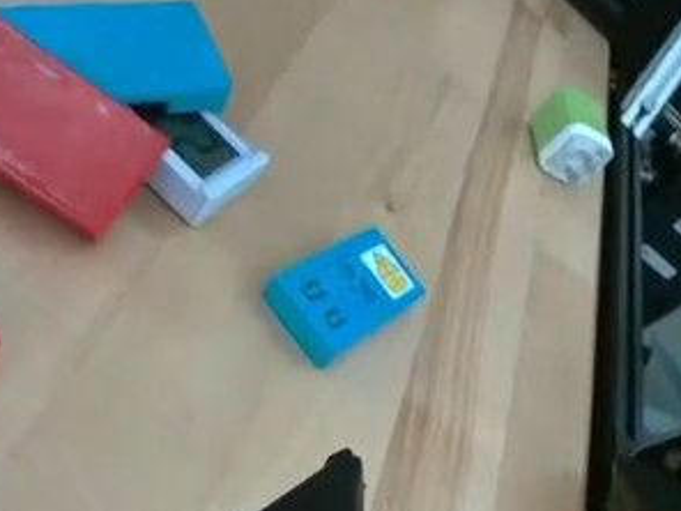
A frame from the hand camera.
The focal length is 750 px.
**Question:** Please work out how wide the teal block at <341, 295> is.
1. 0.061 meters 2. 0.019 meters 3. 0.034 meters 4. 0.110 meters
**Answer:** 3

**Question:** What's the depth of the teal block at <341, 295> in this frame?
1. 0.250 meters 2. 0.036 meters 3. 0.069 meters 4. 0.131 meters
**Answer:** 1

